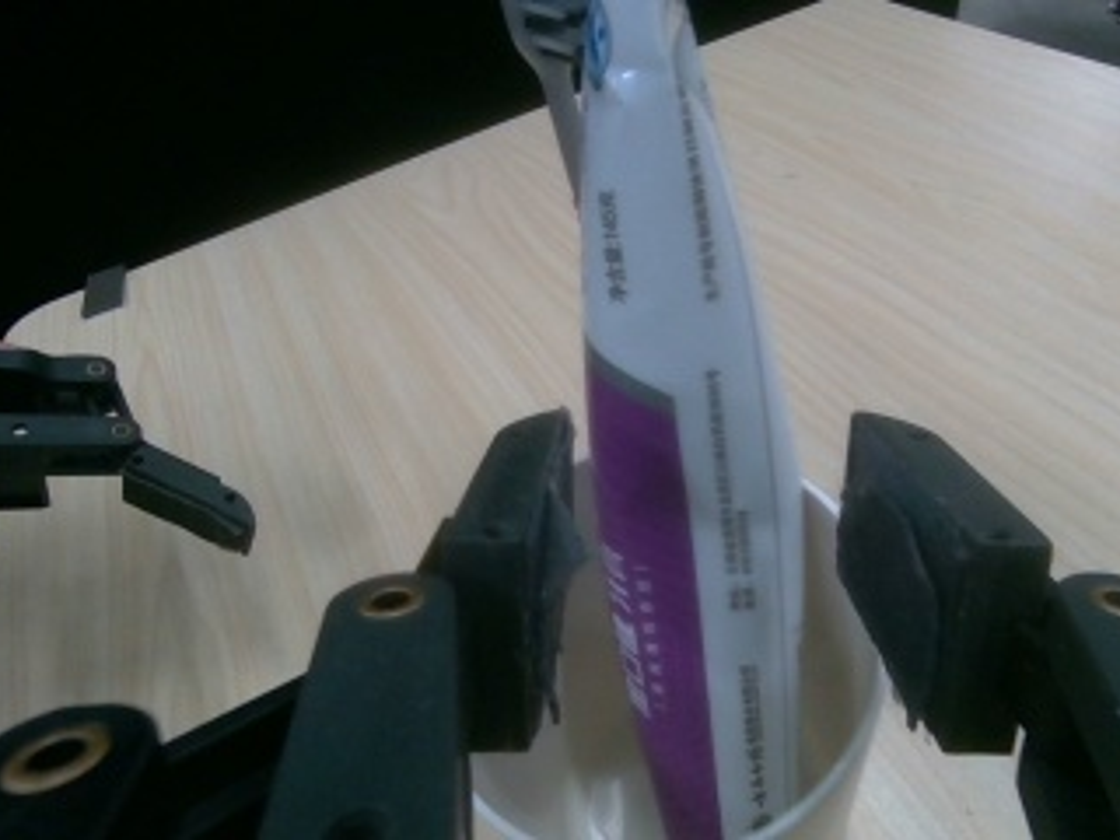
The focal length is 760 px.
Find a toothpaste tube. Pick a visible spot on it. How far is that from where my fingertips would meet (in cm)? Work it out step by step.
Where the fingertips would meet: pixel (699, 464), depth ≈ 11.2 cm
Toothpaste tube: pixel (687, 428), depth ≈ 9.7 cm
Ahead = object depth − fingertip depth = 9.7 − 11.2 = -1.5 cm
Right of the fingertips ≈ -0.3 cm
Down from the fingertips ≈ -0.5 cm
Distance = √(ahead² + right² + down²) = √((-1.5)² + (-0.3)² + (-0.5)²) = 1.6 cm
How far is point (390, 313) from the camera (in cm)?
35.7
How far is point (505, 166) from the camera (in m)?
0.444
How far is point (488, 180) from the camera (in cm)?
43.3
